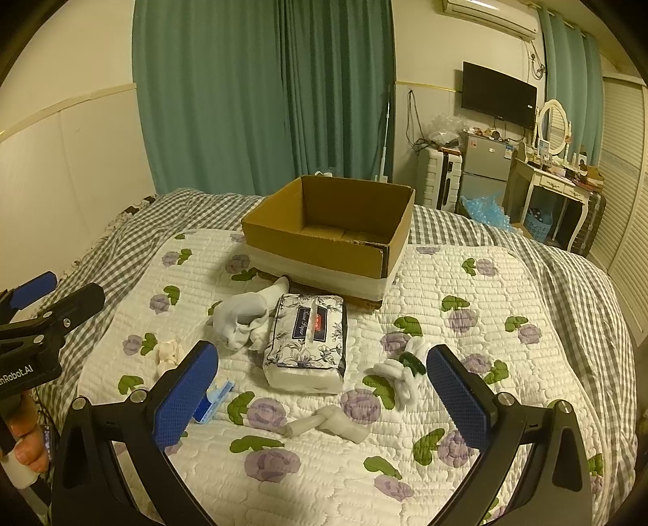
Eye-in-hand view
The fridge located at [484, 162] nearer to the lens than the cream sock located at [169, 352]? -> no
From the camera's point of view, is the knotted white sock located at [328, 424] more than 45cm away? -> no
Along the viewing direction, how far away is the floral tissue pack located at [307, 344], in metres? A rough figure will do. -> 0.25m
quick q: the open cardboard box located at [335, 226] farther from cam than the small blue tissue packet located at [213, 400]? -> yes
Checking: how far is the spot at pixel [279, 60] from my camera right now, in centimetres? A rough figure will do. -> 147cm
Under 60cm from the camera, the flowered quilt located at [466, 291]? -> yes
